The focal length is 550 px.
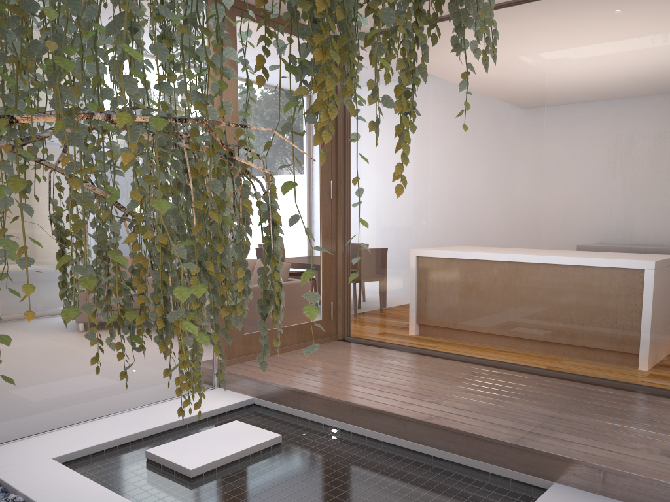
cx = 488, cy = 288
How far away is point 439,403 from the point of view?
10.2 ft

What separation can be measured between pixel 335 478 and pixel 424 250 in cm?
199

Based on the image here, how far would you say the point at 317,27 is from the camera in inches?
33.5

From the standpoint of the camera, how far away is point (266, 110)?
3917mm

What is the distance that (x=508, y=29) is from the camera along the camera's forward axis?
3647mm

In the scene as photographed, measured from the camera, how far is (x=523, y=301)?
377cm

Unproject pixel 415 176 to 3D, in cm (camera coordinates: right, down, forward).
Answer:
(-58, -85, 416)

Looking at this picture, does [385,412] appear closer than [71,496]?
No

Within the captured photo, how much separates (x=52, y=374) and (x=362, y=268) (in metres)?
2.13

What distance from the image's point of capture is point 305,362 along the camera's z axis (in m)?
3.94

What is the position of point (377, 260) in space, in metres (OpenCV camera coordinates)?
(-0.91, -0.22, 4.44)

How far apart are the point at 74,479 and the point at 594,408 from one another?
2505 mm

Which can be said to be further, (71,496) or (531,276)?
(531,276)

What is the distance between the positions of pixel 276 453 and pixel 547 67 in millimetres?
2772

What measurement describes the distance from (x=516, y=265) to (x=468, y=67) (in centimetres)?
263

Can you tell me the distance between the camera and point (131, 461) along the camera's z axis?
8.99 feet

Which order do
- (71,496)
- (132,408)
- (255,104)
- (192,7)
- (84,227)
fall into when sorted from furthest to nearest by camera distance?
1. (255,104)
2. (132,408)
3. (71,496)
4. (192,7)
5. (84,227)

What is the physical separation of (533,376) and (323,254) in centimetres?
203

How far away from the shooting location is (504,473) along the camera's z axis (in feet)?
8.58

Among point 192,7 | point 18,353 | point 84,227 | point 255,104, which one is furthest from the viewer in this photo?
point 255,104

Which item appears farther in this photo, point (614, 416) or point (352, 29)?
point (614, 416)

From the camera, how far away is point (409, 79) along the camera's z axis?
1016 mm

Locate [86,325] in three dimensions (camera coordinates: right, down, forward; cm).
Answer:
(-225, 21, 308)
